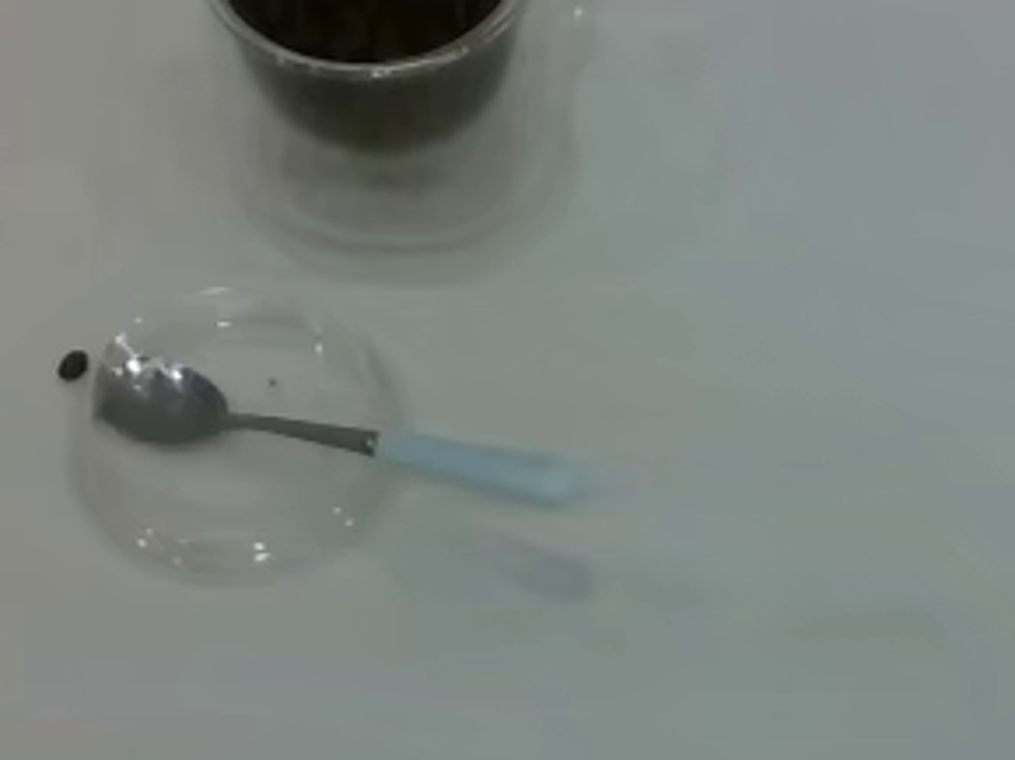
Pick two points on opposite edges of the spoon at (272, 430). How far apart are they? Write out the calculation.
Actual span ≈ 12.7 cm
Edge pixels: (97, 386), (565, 504)
Apparent span = √((565 − 97)² + (504 − 386)²) = 483 px
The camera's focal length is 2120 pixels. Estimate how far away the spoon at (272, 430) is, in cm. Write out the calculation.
Depth = focal length × actual span / apparent span = 2120 × 12.7 / 483 = 55.7 cm
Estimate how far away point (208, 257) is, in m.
0.602
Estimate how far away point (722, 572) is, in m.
0.553
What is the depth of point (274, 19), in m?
0.572
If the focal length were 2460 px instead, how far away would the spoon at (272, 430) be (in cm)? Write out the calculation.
Depth = focal length × actual span / apparent span = 2460 × 12.7 / 483 = 64.7 cm
